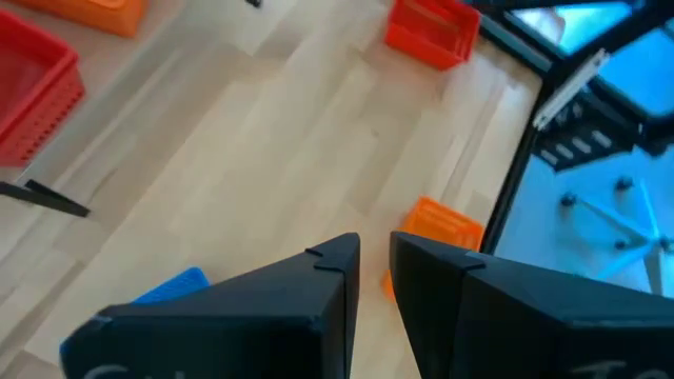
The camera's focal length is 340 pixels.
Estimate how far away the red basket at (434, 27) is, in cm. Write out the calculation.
Physical span ≈ 15.7 cm
Edge pixels: (390, 16), (474, 44)
Span in the image = √((474 − 390)² + (44 − 16)²) = 89 px
Distance from the camera = focal length × physical span / span in the image = 340 × 15.7 / 89 = 60.0 cm
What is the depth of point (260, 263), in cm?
47.1
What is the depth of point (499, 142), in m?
0.63
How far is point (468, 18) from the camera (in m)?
0.62
